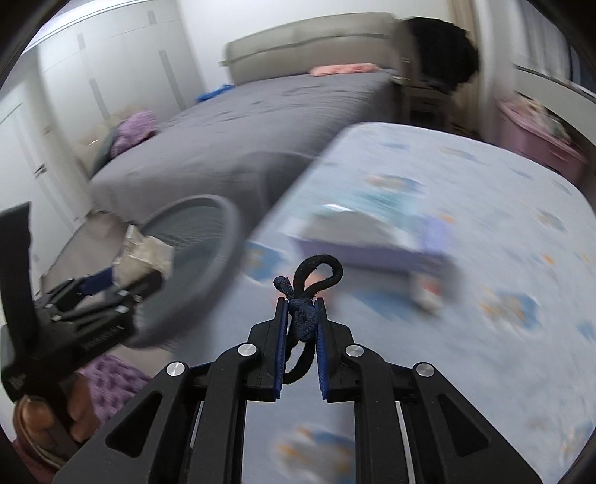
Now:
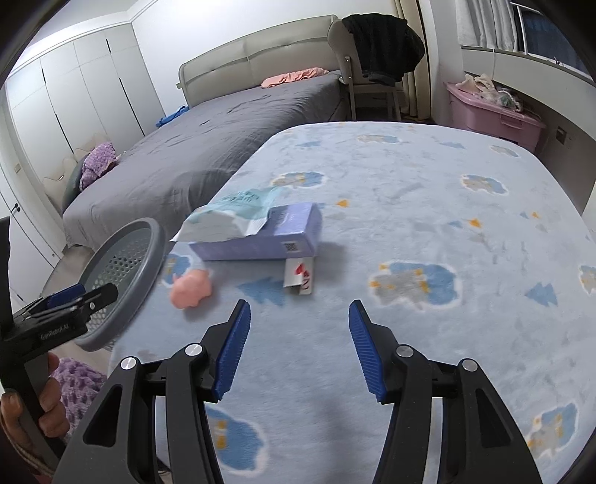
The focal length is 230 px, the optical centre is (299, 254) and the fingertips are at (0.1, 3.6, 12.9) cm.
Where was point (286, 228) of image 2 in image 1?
[428, 243]
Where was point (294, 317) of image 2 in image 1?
[423, 335]
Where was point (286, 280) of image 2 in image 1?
[412, 295]
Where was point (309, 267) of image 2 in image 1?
[434, 284]
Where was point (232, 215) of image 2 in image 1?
[378, 219]
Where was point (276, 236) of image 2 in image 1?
[417, 250]
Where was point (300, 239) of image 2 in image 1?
[441, 257]
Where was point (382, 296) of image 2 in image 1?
[492, 320]
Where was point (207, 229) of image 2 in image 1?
[343, 230]
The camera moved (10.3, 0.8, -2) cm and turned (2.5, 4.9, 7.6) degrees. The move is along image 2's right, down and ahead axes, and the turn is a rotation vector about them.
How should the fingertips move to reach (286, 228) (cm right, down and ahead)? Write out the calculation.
Same point in image 1: (428, 243)
Lens distortion: too large to triangulate
Estimated depth ~ 20.1 cm
Right of the camera = (x - centre x) * depth / focal length = (286 - 299) * 20.1 / 230 = -1.1 cm
Down from the camera = (y - centre y) * depth / focal length = (228 - 254) * 20.1 / 230 = -2.3 cm
From the fingertips = (right, down, depth) - fingertips = (-1.1, -2.3, 20.1) - (0.1, 3.6, 12.9) = (-1.2, -5.9, 7.2) cm
Between the fingers? no
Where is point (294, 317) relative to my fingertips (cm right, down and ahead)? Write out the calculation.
Same point in image 1: (423, 335)
Lens distortion: too large to triangulate
Estimated depth ~ 19.4 cm
Right of the camera ~ -0.4 cm
Down from the camera ~ 5.5 cm
From the fingertips = (right, down, depth) - fingertips = (-0.4, 5.5, 19.4) - (0.1, 3.6, 12.9) = (-0.5, 1.9, 6.5) cm
Between the fingers? no
